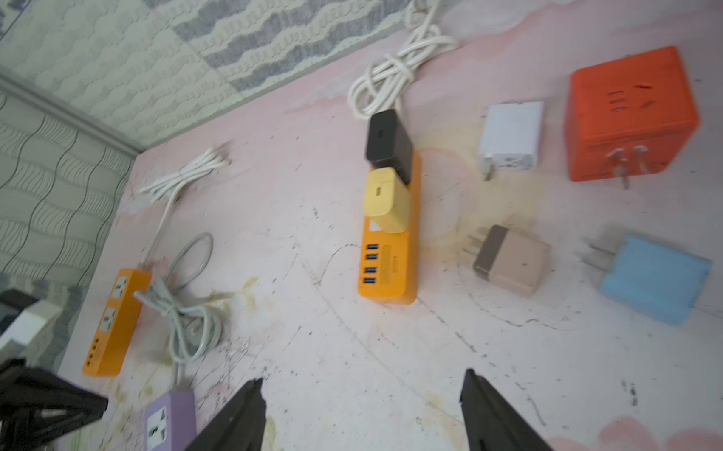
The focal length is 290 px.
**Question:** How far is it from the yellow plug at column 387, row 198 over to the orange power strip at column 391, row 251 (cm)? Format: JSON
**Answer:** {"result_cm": 5.3}

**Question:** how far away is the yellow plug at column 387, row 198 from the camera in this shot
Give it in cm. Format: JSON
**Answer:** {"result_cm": 24.1}

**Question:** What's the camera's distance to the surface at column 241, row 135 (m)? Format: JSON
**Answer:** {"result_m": 0.524}

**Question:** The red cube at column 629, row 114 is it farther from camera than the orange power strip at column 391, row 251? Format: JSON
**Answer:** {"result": false}

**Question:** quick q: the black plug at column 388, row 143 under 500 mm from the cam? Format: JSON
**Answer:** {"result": true}

